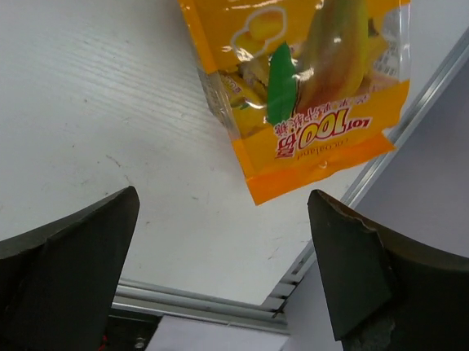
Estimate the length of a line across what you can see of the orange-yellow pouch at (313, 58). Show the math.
True span ≈ 13.5 cm
Opposite edges: (205, 91), (407, 31)
Span in pixels = √((407 - 205)² + (91 - 31)²) = 211 px
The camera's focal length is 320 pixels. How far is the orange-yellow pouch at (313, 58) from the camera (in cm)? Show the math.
Depth = focal length · true span / span in pixels = 320 · 13.5 / 211 = 20.5 cm
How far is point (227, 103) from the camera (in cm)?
20.7
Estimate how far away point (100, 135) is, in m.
0.269
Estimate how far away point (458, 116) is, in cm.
31.5
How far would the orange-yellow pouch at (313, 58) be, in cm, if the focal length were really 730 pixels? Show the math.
Depth = focal length · true span / span in pixels = 730 · 13.5 / 211 = 46.7 cm
